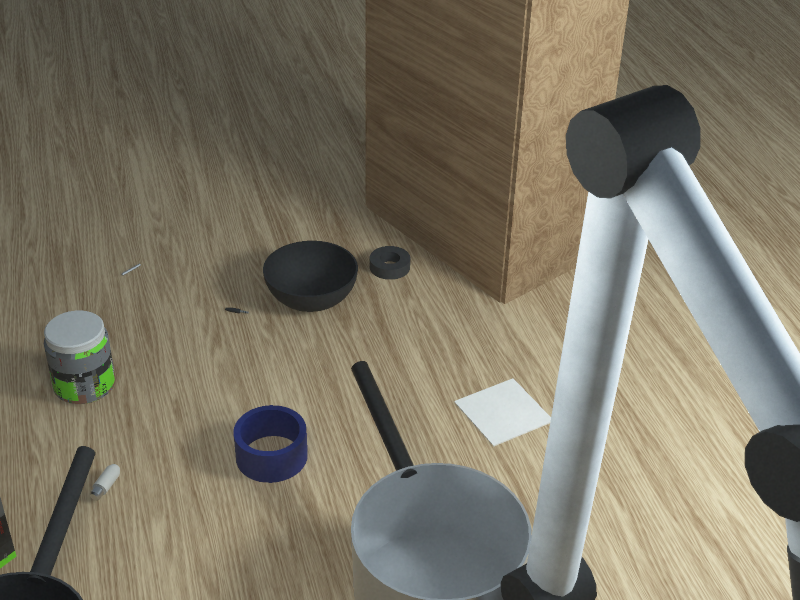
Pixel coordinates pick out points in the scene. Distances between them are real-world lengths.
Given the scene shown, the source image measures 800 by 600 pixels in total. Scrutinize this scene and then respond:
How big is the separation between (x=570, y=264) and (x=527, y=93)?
371 mm

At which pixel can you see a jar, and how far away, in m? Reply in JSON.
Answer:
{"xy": [79, 357], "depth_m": 1.587}

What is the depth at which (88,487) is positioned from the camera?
4.992 feet

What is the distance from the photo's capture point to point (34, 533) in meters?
1.460

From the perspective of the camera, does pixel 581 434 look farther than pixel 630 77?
No

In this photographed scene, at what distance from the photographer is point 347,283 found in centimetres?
183.3

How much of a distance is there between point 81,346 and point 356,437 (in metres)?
0.382

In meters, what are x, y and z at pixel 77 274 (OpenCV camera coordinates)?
(-0.504, -0.040, 1.874)

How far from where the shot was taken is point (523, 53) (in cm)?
158.2

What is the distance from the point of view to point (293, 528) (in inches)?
58.03

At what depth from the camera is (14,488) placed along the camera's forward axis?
1.518m

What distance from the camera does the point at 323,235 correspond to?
6.463 ft

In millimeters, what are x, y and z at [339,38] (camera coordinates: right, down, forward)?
(-128, -555, 2546)

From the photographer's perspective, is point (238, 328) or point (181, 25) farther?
point (181, 25)

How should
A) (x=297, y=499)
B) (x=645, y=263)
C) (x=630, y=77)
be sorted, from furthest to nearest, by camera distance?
(x=630, y=77)
(x=645, y=263)
(x=297, y=499)

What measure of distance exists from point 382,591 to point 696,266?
59.0 cm

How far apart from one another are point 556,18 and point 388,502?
66.8 centimetres

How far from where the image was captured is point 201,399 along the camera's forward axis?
65.11 inches
